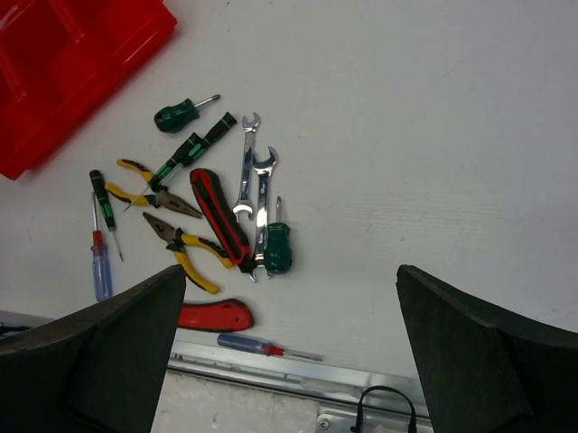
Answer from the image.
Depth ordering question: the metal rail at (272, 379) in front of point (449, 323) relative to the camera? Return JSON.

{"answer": false}

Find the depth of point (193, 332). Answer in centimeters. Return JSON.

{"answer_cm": 45.1}

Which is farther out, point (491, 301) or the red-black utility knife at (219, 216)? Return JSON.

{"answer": "red-black utility knife at (219, 216)"}

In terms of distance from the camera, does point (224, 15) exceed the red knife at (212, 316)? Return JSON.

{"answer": true}

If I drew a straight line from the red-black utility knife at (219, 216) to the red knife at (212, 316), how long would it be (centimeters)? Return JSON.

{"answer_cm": 12.1}

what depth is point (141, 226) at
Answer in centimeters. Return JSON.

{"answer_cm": 50.0}

